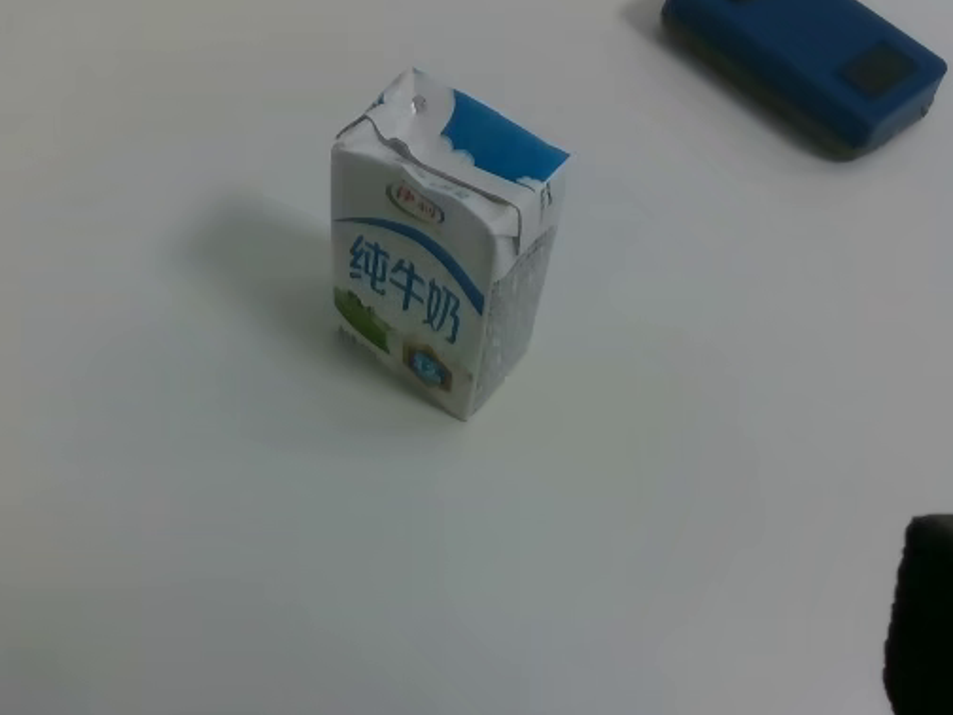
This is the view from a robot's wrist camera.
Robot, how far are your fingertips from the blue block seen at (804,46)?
roughly 0.433 m
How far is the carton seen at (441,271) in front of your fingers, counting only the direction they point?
roughly 0.243 m
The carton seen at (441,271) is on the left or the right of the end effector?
right
